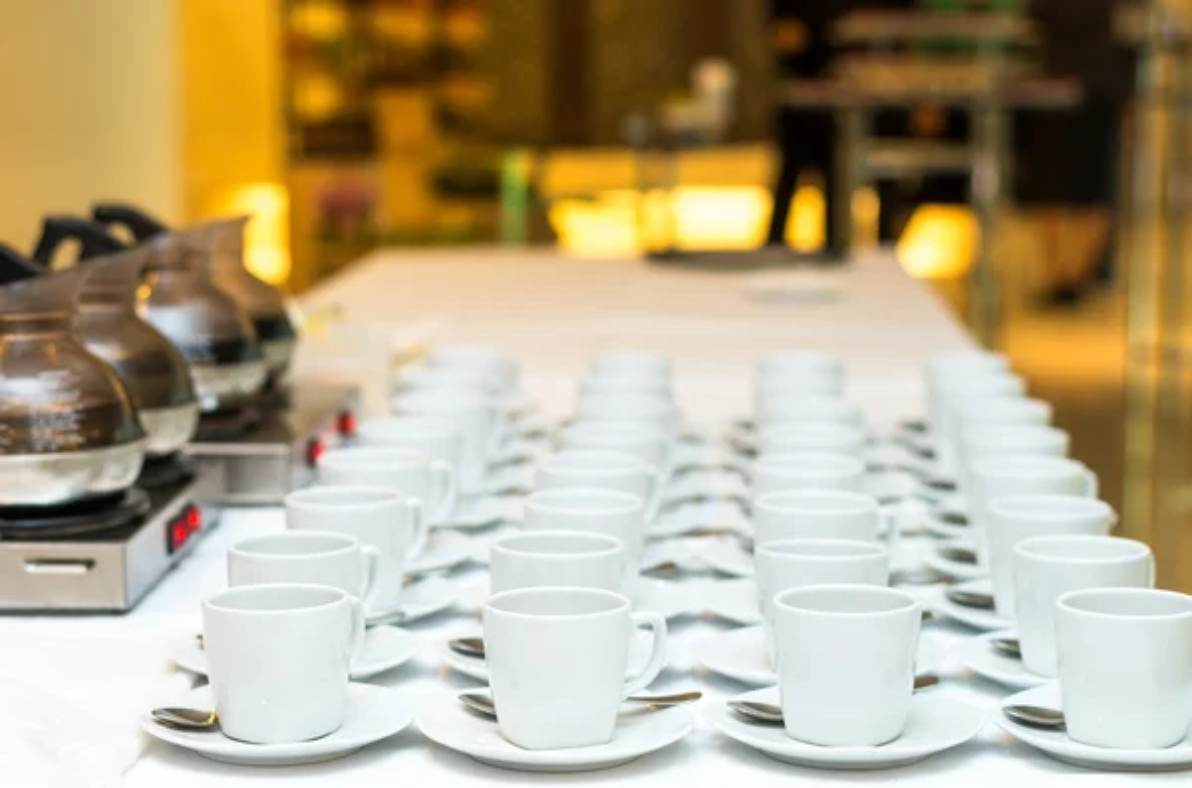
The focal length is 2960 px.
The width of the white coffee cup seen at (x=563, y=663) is 0.1 m.
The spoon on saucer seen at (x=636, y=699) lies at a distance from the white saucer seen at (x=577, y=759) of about 0.1 m.
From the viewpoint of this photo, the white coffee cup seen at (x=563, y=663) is 1.6 m away.
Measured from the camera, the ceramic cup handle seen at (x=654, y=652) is 1.7 m away.
